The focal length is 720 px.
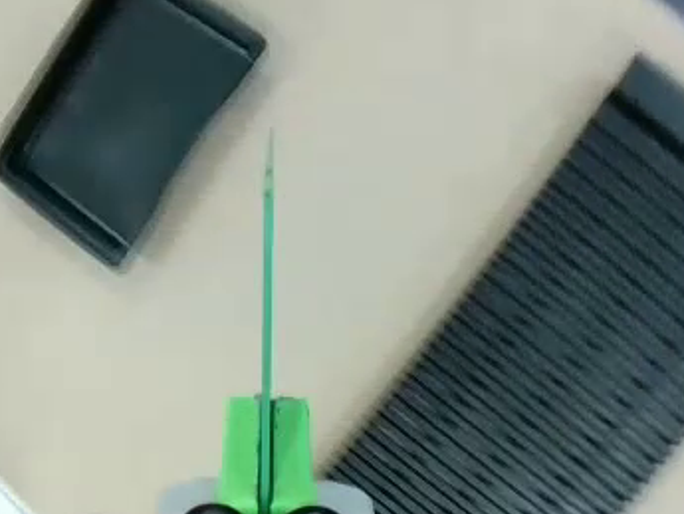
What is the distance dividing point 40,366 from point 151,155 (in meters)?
0.186

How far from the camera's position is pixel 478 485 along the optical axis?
44.6cm

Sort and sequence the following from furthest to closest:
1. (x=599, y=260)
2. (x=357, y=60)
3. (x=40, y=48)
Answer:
1. (x=40, y=48)
2. (x=357, y=60)
3. (x=599, y=260)

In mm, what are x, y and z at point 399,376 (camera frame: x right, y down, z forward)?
(39, 80, 472)

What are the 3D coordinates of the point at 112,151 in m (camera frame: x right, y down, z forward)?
(-0.167, -0.077, 0.495)

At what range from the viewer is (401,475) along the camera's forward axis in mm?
453

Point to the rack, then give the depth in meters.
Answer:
(611, 330), 0.433 meters

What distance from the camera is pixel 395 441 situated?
0.454 m

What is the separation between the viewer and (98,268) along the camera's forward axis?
500mm

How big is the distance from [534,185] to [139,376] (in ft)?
1.011

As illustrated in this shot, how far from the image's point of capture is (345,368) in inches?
18.77

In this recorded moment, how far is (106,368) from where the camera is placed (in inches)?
19.76

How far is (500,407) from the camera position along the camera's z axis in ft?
1.456

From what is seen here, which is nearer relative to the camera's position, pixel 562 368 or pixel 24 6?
pixel 562 368

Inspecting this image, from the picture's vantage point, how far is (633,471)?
0.431 meters

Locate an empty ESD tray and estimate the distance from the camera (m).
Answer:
(129,108), 0.492 m

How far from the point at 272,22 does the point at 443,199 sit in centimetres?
17.0

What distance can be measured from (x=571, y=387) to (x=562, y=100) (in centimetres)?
18.7

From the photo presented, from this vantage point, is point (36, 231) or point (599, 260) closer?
point (599, 260)
